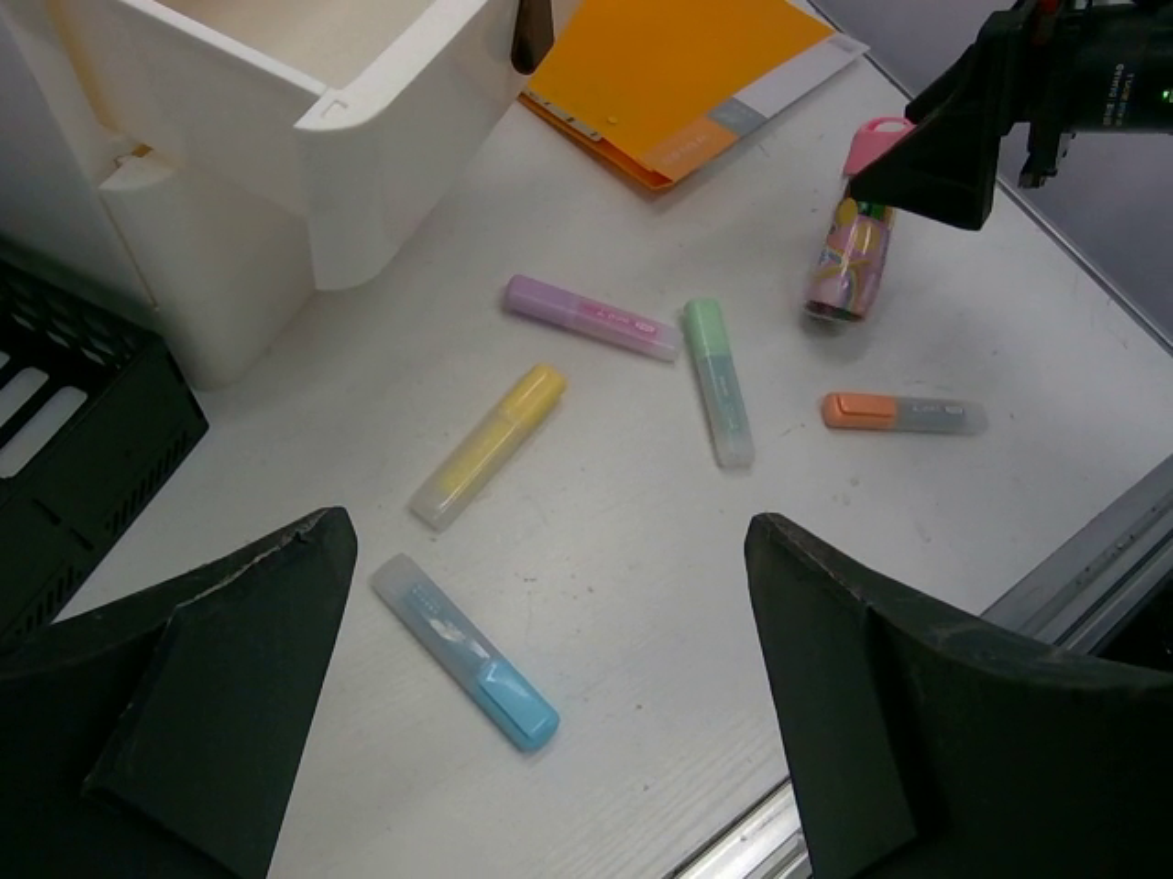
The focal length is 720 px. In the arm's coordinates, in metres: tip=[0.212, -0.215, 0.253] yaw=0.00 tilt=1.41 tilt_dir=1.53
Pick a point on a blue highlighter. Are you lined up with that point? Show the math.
Blue highlighter: at (506, 696)
Spot straight below the gripper: (456, 714)
Offset right in the image ≈ 0.022 m
Offset up in the image ≈ 0.006 m
Image right, in the arm's axes = (cos(yaw), sin(yaw)) = (cos(0.00), sin(0.00)) = (1.000, 0.000)
Image up, in the arm's axes = (-sin(yaw), cos(yaw)) = (0.000, 1.000)
Move = offset right * image right + offset up * image up = 0.022 * (1.000, 0.000) + 0.006 * (0.000, 1.000) = (0.022, 0.006) m
New position = tip + move = (0.212, -0.215) + (0.022, 0.006) = (0.234, -0.209) m
Length of the move = sqrt(0.022^2 + 0.006^2) = 0.023 m
Lined up (within 0.02 m)? 0.023 >= 0.02, so no
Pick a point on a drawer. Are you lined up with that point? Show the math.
Drawer: at (339, 108)
Spot straight below the gripper: (456, 714)
Offset right in the image ≈ -0.064 m
Offset up in the image ≈ 0.132 m
Image right, in the arm's axes = (cos(yaw), sin(yaw)) = (cos(0.00), sin(0.00)) = (1.000, 0.000)
Image up, in the arm's axes = (-sin(yaw), cos(yaw)) = (0.000, 1.000)
Move = offset right * image right + offset up * image up = -0.064 * (1.000, 0.000) + 0.132 * (0.000, 1.000) = (-0.064, 0.132) m
New position = tip + move = (0.212, -0.215) + (-0.064, 0.132) = (0.148, -0.083) m
Length of the move = sqrt((-0.064)^2 + 0.132^2) = 0.147 m
Lined up (within 0.02 m)? 0.147 >= 0.02, so no
